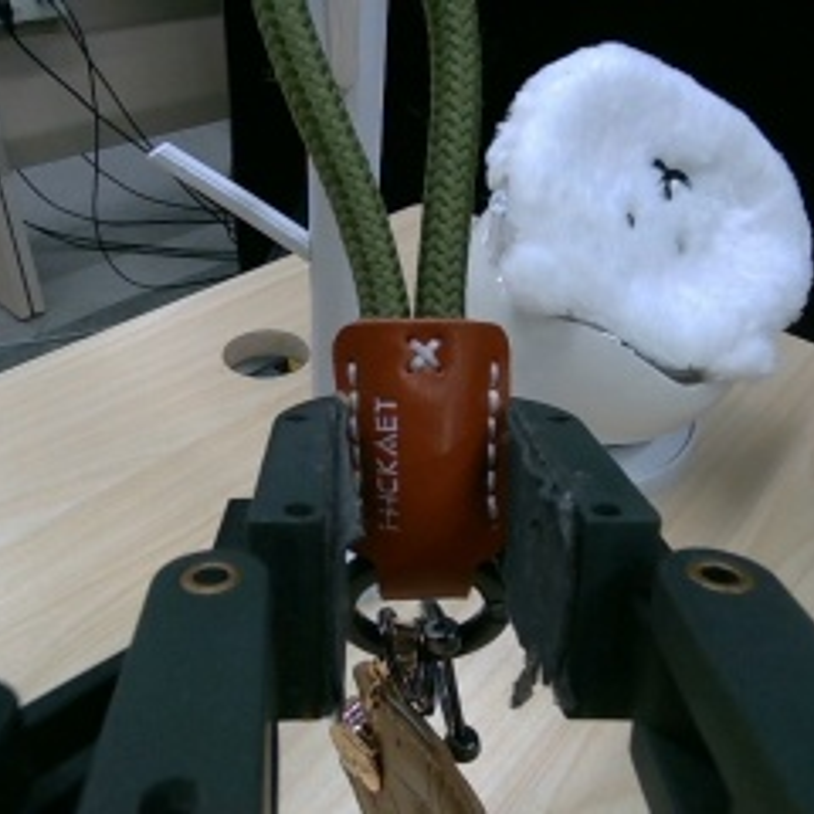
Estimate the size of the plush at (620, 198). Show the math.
Actual size: about 14.4 cm
Opposite edges: (492, 140), (807, 283)
Size in the image = sqrt((807 - 492)^2 + (283 - 140)^2) = 346 px
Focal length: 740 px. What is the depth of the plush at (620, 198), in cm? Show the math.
Depth = focal length * actual size / size in the image = 740 * 14.4 / 346 = 30.8 cm
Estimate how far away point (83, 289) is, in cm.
165.5
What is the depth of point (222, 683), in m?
0.056
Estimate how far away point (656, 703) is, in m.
0.072
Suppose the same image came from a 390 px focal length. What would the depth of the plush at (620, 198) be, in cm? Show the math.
Depth = focal length * actual size / size in the image = 390 * 14.4 / 346 = 16.2 cm
